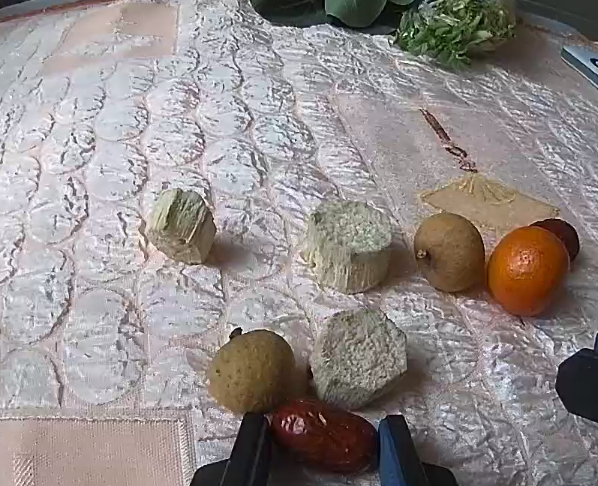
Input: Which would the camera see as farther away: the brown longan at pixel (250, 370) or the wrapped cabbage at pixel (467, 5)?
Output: the wrapped cabbage
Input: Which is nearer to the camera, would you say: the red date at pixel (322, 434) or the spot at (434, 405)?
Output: the red date at pixel (322, 434)
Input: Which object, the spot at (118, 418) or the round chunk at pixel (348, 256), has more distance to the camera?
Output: the round chunk at pixel (348, 256)
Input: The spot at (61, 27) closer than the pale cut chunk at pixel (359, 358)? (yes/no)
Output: no
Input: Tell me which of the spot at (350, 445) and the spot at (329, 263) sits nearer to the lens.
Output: the spot at (350, 445)
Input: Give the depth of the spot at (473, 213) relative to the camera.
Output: approximately 19.8 cm
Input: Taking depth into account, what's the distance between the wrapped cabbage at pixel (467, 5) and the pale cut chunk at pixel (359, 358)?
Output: approximately 29.8 cm
